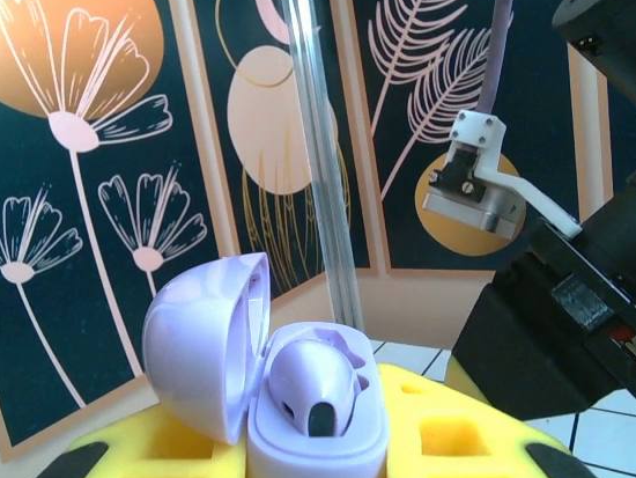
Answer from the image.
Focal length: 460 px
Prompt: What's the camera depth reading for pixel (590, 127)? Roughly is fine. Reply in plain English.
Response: Its depth is about 24 inches.

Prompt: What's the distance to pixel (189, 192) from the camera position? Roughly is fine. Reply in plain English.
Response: It's roughly 24 inches from the lens.

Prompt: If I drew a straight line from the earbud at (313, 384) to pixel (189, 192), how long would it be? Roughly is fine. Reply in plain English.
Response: I get 23 inches.

